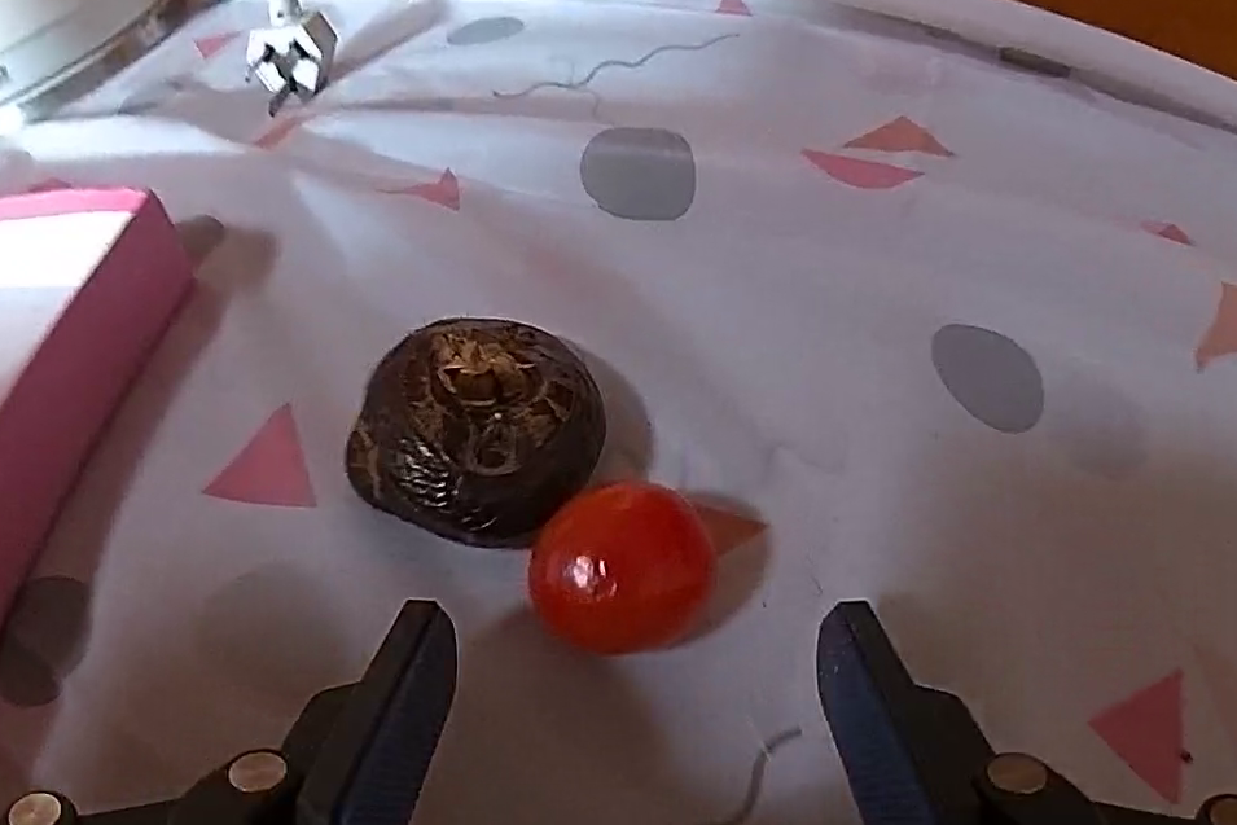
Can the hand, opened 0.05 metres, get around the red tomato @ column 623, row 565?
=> yes
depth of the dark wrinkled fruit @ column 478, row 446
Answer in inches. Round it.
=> Roughly 5 inches.
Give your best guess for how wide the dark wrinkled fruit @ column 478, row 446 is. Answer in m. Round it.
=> I'd estimate 0.04 metres.
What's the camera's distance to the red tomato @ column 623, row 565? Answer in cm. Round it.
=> The camera is 12 centimetres from the red tomato @ column 623, row 565.
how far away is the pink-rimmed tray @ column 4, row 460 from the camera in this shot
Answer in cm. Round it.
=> Roughly 12 centimetres.
